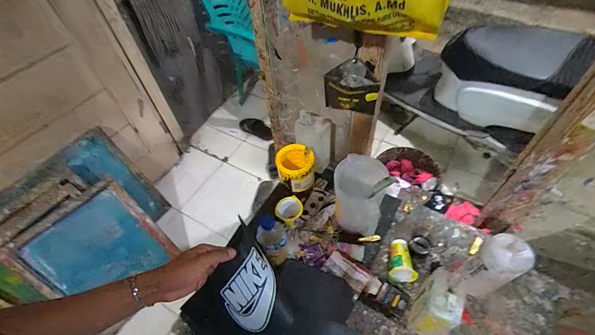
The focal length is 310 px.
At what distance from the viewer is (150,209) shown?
1.481 m

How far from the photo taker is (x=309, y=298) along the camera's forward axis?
29.93 inches

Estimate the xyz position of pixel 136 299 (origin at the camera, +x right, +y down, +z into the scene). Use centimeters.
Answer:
(-22.7, 18.6, 43.3)

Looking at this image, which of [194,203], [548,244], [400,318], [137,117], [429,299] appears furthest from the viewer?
[194,203]

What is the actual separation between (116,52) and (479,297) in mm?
1411

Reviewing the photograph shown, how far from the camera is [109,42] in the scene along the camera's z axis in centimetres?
109.7

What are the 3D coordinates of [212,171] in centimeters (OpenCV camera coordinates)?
(-47.7, 2.1, 172.1)

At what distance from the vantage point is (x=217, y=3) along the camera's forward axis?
158.7cm

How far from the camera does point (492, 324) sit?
28.74 inches

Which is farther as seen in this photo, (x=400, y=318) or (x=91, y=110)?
(x=91, y=110)

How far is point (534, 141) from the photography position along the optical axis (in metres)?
0.773

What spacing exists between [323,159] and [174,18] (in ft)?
3.065

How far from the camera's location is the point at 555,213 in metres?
0.769

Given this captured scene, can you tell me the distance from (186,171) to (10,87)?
827mm

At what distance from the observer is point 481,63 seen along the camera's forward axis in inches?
52.84

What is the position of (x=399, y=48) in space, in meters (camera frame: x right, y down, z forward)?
(0.542, -0.630, 1.627)

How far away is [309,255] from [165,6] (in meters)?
1.110

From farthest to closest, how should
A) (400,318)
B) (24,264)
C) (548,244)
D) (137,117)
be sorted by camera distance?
1. (137,117)
2. (24,264)
3. (548,244)
4. (400,318)

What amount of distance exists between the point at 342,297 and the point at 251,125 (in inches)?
53.18

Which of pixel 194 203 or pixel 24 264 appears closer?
pixel 24 264

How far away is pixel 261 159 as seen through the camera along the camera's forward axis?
1854mm

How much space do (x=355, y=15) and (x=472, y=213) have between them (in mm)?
843
